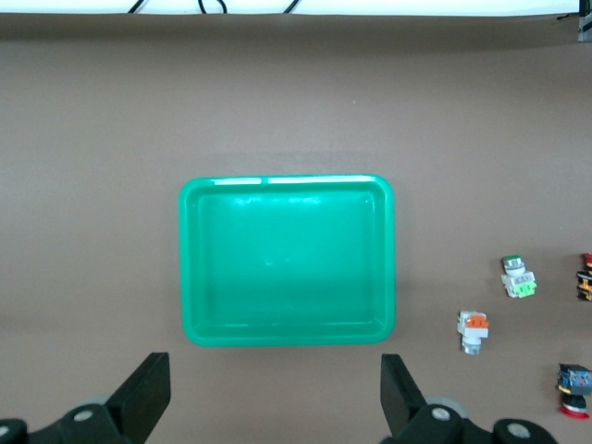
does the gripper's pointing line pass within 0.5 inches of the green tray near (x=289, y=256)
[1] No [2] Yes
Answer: 1
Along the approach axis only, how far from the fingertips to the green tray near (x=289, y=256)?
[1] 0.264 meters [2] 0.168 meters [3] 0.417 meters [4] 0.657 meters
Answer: 3
